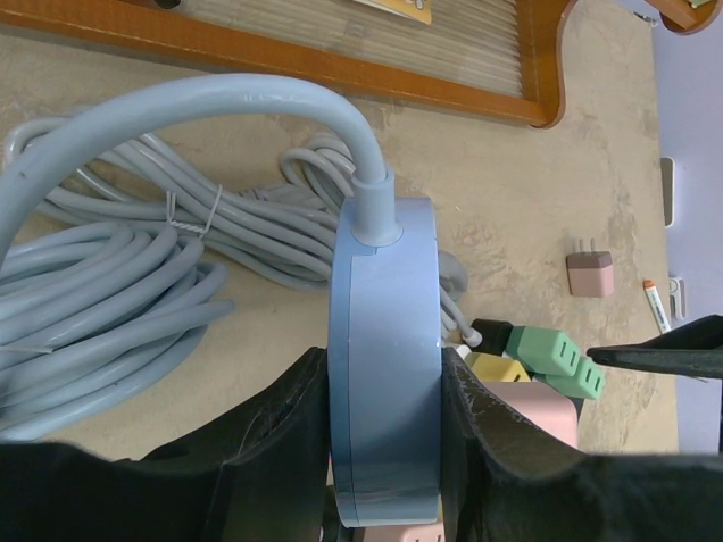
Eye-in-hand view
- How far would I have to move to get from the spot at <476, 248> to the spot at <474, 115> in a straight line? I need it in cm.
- 11.8 cm
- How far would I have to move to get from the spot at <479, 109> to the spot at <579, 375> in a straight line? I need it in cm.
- 23.2 cm
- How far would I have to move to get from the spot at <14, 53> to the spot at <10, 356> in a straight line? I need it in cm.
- 14.7 cm
